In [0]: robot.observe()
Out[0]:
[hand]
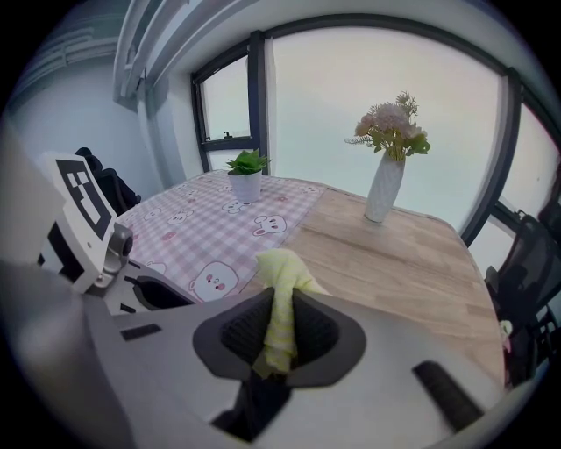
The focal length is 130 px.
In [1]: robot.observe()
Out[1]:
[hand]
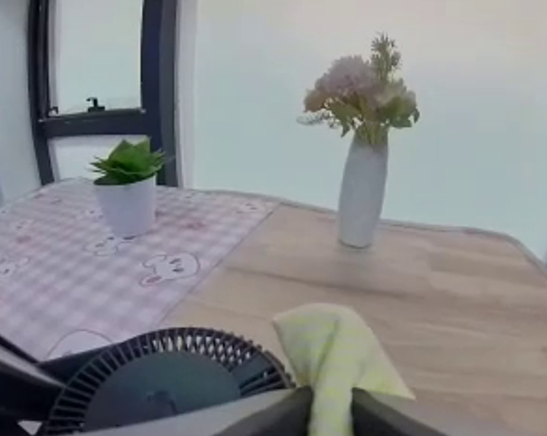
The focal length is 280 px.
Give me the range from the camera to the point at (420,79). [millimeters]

823 mm

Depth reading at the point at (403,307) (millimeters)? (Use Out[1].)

319 mm

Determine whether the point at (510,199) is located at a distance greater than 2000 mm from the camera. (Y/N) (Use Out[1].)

N

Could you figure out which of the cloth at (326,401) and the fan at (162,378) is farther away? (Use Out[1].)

The fan

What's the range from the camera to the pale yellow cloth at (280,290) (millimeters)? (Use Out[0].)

103 mm

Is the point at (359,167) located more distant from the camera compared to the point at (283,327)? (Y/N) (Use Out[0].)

Y

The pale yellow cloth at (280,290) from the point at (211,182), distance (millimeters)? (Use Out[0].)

686 mm

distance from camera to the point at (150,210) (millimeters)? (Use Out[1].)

510 mm

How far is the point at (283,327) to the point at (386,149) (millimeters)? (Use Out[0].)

403 mm

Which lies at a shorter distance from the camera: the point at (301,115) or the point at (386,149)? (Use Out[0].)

The point at (386,149)

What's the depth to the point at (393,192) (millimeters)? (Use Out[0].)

275 mm

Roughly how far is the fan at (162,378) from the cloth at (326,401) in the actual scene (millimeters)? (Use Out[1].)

98 mm

